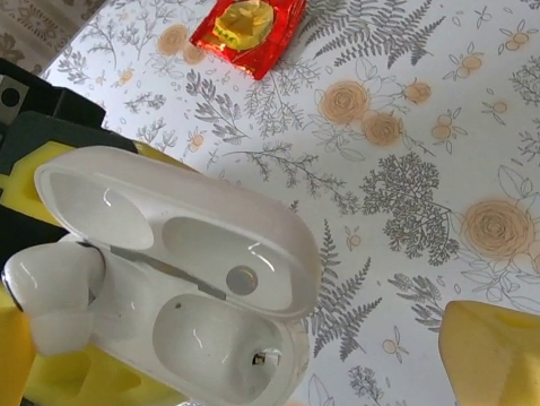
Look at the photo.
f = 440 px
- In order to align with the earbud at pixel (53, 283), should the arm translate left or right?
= left
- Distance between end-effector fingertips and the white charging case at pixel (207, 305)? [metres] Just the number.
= 0.014
